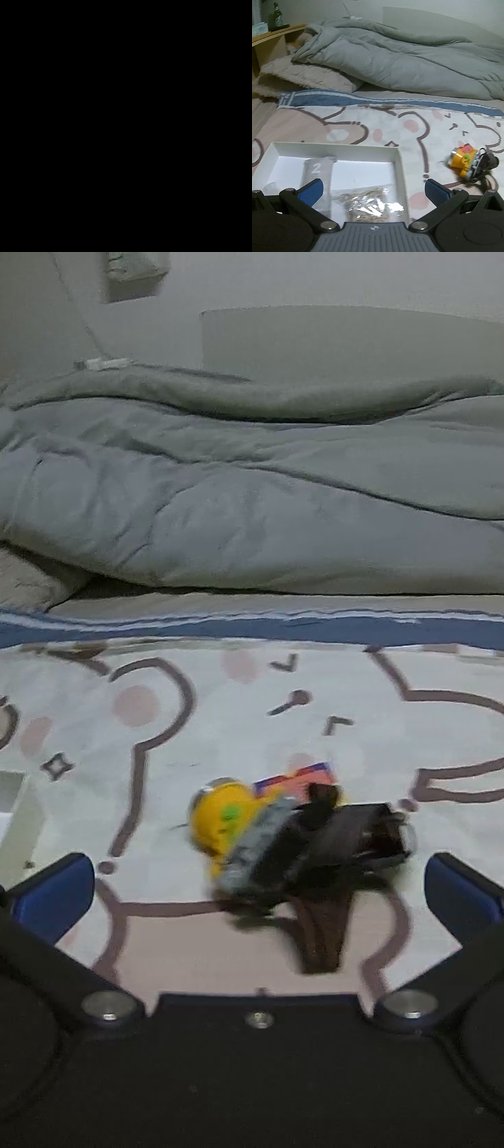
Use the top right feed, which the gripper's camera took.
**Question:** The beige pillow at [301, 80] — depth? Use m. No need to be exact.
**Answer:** It's about 0.52 m away.

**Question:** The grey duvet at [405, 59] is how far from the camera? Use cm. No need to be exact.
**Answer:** It's 66 cm away.

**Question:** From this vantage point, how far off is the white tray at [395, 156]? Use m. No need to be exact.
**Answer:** About 0.35 m.

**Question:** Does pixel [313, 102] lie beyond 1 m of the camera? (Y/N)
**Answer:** N

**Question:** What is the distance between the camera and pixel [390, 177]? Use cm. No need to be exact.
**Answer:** I'd estimate 33 cm.

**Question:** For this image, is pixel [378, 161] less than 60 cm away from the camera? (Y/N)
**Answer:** Y

